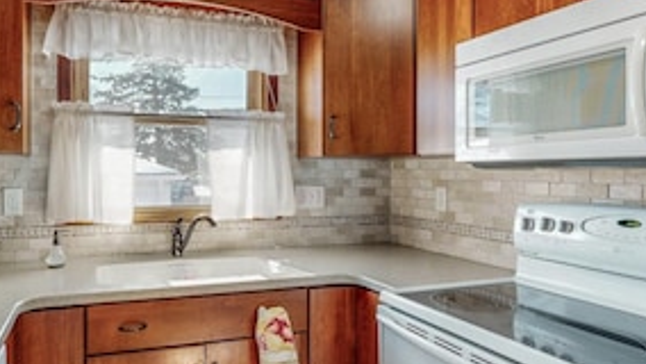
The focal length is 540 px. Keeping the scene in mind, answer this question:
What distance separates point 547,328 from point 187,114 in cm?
165

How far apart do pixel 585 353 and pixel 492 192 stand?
1060mm

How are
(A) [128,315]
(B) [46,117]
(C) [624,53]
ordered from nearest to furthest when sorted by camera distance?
(C) [624,53] < (A) [128,315] < (B) [46,117]

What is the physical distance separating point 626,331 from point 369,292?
774 millimetres

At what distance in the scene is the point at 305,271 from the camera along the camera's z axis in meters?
2.05

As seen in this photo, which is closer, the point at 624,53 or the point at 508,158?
the point at 624,53

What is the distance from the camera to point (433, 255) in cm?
249

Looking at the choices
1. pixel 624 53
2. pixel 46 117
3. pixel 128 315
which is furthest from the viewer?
pixel 46 117

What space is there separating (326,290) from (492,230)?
0.74 m

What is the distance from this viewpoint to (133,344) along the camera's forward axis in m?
1.69

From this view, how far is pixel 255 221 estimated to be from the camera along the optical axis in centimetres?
254

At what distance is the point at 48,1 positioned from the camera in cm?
185

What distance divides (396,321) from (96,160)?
4.48 ft

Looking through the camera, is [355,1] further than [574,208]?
Yes

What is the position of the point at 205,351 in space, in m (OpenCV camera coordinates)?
(-0.41, 0.58, 1.82)

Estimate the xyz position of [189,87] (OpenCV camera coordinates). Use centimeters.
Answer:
(-63, -44, 242)

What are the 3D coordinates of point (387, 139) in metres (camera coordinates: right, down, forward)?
(0.25, -0.18, 2.33)

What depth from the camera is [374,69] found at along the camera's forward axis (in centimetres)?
235

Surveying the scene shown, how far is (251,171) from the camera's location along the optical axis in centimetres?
248

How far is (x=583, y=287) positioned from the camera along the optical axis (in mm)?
1772

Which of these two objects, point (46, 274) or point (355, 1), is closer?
point (46, 274)

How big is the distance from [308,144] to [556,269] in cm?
117

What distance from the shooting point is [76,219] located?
2.11 metres
